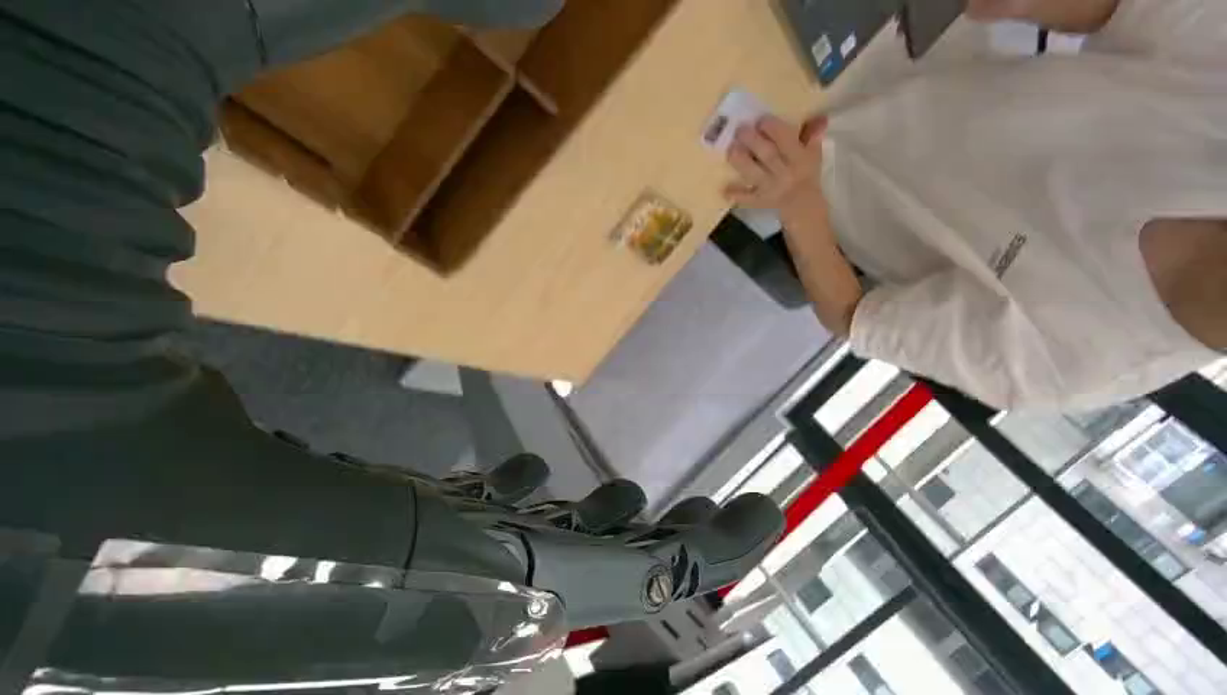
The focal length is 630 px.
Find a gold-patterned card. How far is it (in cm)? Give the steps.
Position in the image: (654, 228)
Edge pixels: (635, 254), (669, 201)
Apparent span = √((669 - 635)² + (254 - 201)²) = 63 px
Physical span ≈ 6.0 cm
Depth = focal length · physical span / apparent span = 630 · 6.0 / 63 = 60.0 cm
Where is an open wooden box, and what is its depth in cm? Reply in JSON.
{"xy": [421, 138], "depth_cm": 30.3}
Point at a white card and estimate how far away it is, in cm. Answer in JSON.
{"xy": [732, 115], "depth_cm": 55.8}
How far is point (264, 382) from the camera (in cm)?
141.6
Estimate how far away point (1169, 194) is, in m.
0.691
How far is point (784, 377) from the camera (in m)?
3.295
